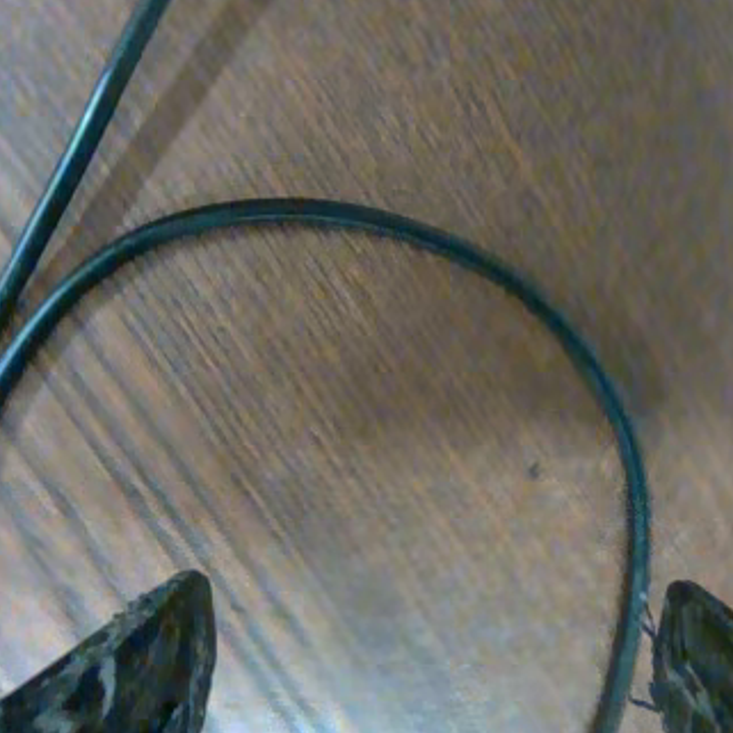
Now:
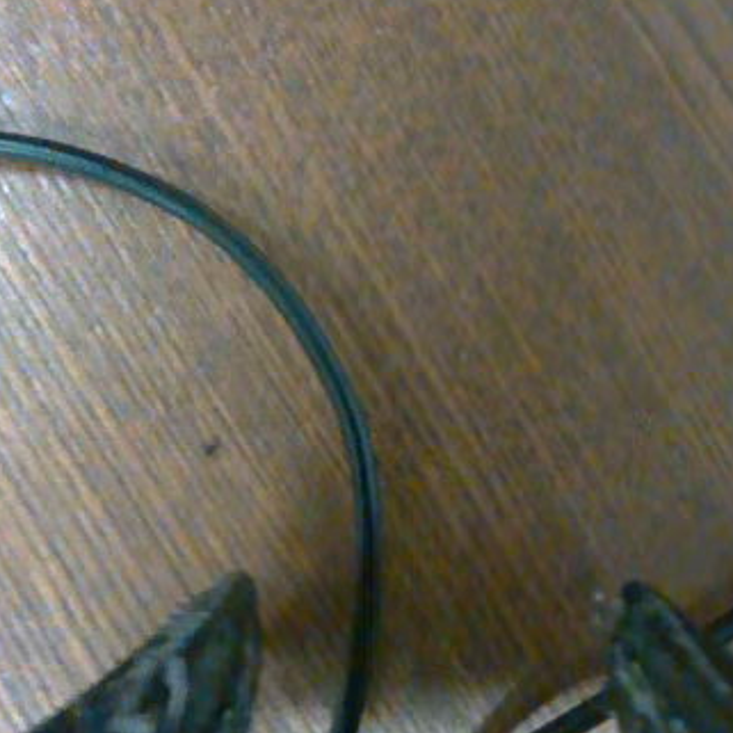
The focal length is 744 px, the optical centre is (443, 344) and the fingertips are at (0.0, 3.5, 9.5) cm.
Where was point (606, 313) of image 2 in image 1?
out of view
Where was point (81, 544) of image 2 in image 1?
[432, 552]
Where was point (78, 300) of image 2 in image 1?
[424, 350]
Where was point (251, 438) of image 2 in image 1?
[566, 463]
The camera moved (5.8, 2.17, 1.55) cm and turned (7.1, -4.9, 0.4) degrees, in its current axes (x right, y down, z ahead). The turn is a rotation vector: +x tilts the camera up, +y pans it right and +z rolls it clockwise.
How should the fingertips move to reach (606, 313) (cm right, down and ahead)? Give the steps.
Same point in image 1: out of view, so can't triangulate
Depth ≈ 11.0 cm
Right of the camera = (x − centre x) × depth ÷ focal length = (606 − 443) × 11.0 ÷ 744 = 2.4 cm
Down from the camera = (y − centre y) × depth ÷ focal length = (313 − 344) × 11.0 ÷ 744 = -0.5 cm
Offset = (right, down, depth) − fingertips = (2.4, -0.5, 11.0) − (0.0, 3.5, 9.5) = (2.4, -4.0, 1.5) cm
Between the fingers? no
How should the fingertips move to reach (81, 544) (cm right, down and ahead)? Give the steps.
Same point in image 1: (432, 552)
Lens distortion: small
With the camera's turn undone = (432, 552) rotated by (-7.1, 4.9, -0.4) degrees = (499, 656)
Parallax in x = 499 − 81 = 418 px
Pixels from centre = 499 − 443 = 56 px
Depth = (focal length × move right − pixels from centre × move ahead) ÷ parallax = (744 × 5.8 − 56 × 1.55) ÷ 418 = (4315.2 − 86.8) ÷ 418 = 4228.4 ÷ 418 = 10.1 cm
Right of the camera = (x − centre x) × depth ÷ focal length = (81 − 443) × 10.1 ÷ 744 = -4.9 cm
Down from the camera = (y − centre y) × depth ÷ focal length = (544 − 344) × 10.1 ÷ 744 = 2.7 cm
Offset = (right, down, depth) − fingertips = (-4.9, 2.7, 10.1) − (0.0, 3.5, 9.5) = (-4.9, -0.8, 0.6) cm
Between the fingers? maybe
